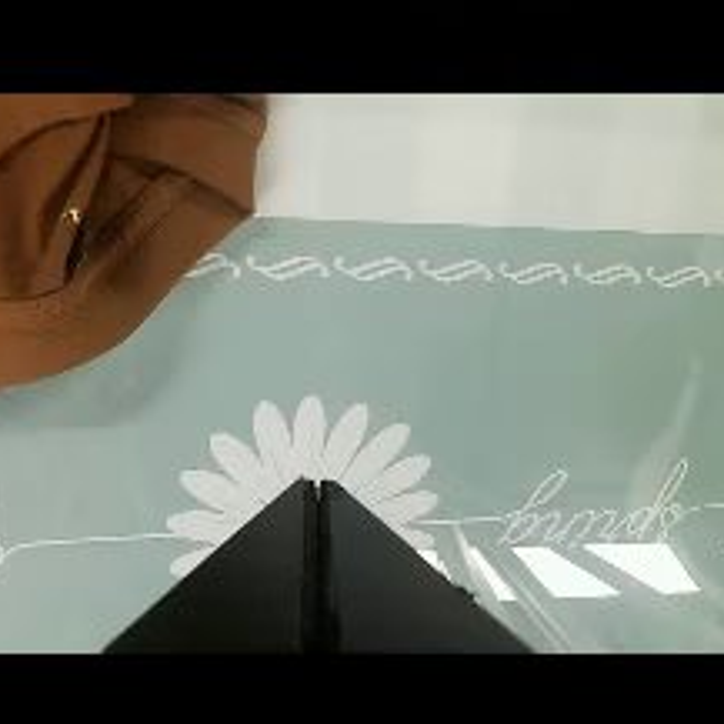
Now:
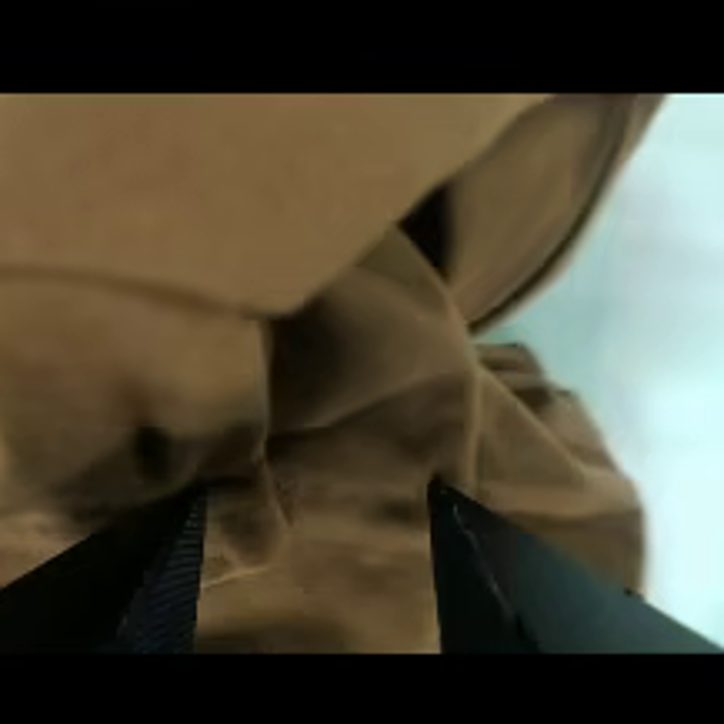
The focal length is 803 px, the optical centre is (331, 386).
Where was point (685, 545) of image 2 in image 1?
out of view
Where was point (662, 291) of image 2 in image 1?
out of view
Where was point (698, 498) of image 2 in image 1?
out of view
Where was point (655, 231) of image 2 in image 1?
out of view
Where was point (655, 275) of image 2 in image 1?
out of view
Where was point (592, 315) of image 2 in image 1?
out of view
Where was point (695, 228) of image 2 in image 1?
out of view
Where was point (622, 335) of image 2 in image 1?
out of view
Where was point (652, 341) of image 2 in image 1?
out of view
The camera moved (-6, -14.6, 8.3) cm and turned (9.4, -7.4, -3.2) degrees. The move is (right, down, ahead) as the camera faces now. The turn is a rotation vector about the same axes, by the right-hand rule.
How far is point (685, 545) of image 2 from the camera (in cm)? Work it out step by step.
Match in image 1: out of view, so can't triangulate
Depth ~ 21.1 cm
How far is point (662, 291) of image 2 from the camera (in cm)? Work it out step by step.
Match in image 1: out of view, so can't triangulate
Depth ~ 20.1 cm
